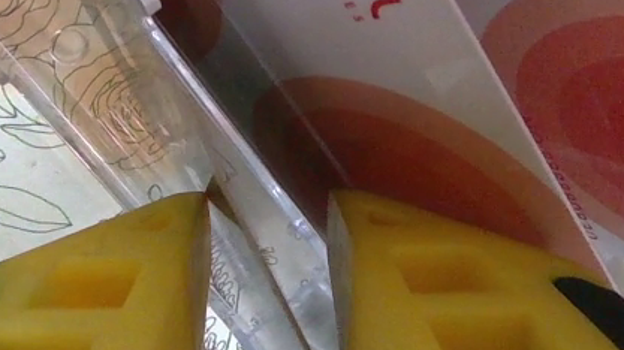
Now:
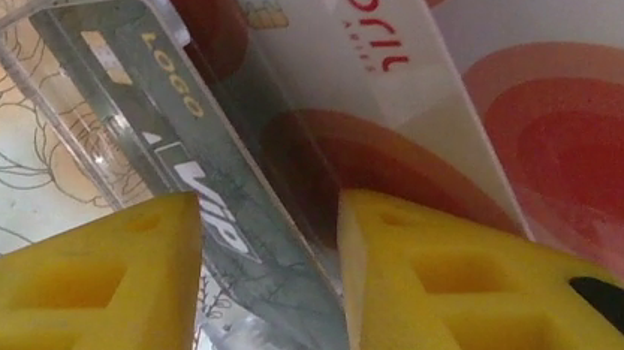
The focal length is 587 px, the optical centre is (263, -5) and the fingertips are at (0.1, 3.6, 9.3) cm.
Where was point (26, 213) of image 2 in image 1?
[47, 174]
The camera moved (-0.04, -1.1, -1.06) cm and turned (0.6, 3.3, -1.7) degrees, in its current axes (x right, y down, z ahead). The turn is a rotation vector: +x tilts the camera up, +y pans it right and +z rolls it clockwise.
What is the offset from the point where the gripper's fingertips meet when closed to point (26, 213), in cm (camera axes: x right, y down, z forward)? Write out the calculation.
Match in image 1: (47, 174)
Lens distortion: small
Without the rotation = (47, 174) rotated by (-0.6, -3.3, 1.7) degrees = (1, 178)
Disparity in y = 178 - 213 = -35 px
Pixels from centre = 178 - (-5) = 183 px
Depth = (focal length * move down - pixels from centre * move ahead) / disparity = (587 * (-1.1) - 183 * (-1.06)) / (-35) = (-645.7 - (-193.98)) / (-35) = -451.72 / (-35) = 12.9 cm
Right of the camera = (x - centre x) * depth / focal length = (26 - 263) * 12.9 / 587 = -5.2 cm
Down from the camera = (y - centre y) * depth / focal length = (213 - (-5)) * 12.9 / 587 = 4.8 cm
From the fingertips = (right, down, depth) - fingertips = (-5.2, 4.8, 12.9) - (0.1, 3.6, 9.3) = (-5.3, 1.2, 3.6) cm
If I closed now, would that point be between the fingertips? no
